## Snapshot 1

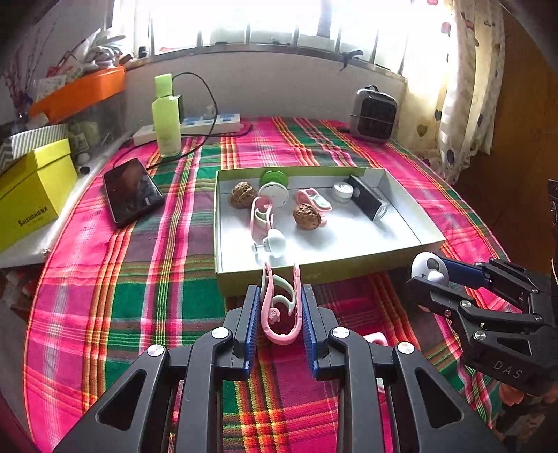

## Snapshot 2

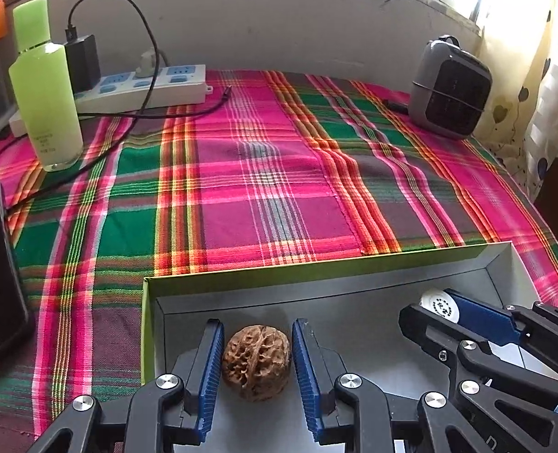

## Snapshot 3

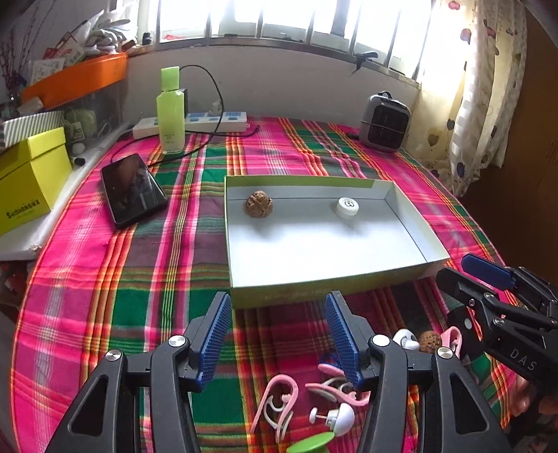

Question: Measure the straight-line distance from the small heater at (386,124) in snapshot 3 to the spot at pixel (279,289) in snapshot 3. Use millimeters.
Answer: 472 mm

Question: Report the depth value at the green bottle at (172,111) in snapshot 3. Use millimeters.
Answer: 304 mm

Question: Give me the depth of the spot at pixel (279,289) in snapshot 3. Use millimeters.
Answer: 164 mm

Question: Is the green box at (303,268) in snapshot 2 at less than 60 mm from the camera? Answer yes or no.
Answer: no

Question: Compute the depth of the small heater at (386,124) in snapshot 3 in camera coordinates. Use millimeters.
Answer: 444 mm

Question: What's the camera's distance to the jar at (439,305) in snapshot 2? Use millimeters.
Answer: 133 mm

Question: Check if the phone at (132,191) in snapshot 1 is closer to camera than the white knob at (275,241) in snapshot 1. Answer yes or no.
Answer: no

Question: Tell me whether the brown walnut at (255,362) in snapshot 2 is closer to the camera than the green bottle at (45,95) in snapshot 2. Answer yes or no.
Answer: yes

